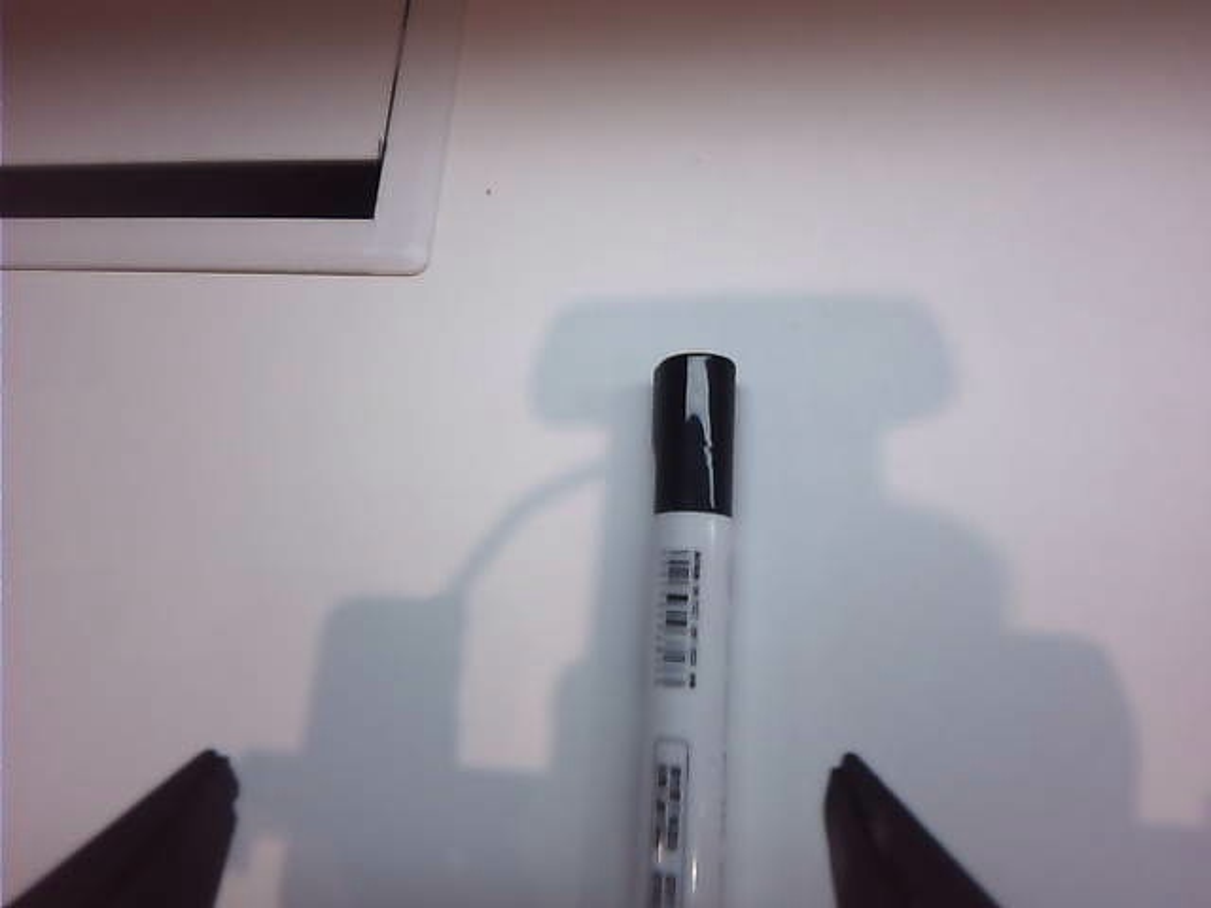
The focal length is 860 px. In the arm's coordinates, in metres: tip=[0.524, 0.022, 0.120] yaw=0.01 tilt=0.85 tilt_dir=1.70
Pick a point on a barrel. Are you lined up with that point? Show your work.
Barrel: pixel (682, 646)
Where the gripper would land, going straight down: (627, 756)
Error right in the picture ≈ 0.012 m
Error up in the picture ≈ 0.020 m
Picture right, in the arm's axes = (cos(yaw), sin(yaw)) = (cos(0.01), sin(0.01)) = (1.000, 0.010)
Picture up, in the arm's axes = (-sin(yaw), cos(yaw)) = (-0.010, 1.000)
Move = error right * picture right + error up * picture up = 0.012 * (1.000, 0.010) + 0.020 * (-0.010, 1.000) = (0.012, 0.020) m
Target = tip + move = (0.524, 0.022) + (0.012, 0.020) = (0.536, 0.042) m
Length of the move = sqrt(0.012^2 + 0.020^2) = 0.023 m
Lined up (within 0.02 m)? 0.023 >= 0.02, so no
